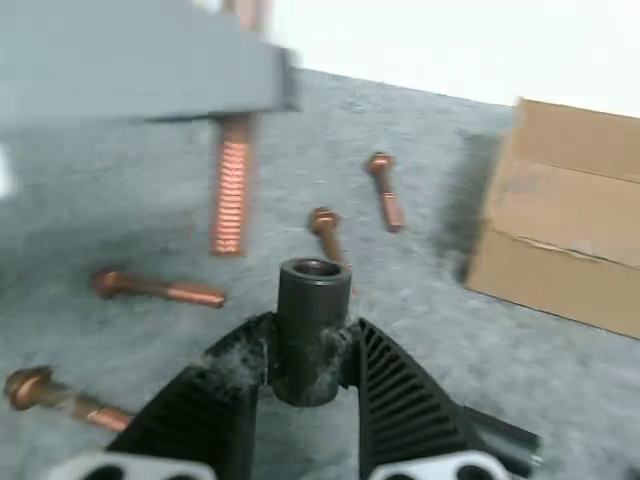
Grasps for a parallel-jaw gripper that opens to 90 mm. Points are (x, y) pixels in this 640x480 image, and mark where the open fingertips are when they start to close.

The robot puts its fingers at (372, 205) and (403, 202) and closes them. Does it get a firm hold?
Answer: Yes

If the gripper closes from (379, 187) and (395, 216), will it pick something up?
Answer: No

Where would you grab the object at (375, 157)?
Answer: [[362, 195], [407, 194]]

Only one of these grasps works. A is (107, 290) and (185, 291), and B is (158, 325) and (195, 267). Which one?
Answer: B

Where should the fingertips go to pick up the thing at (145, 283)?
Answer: [[139, 315], [172, 271]]

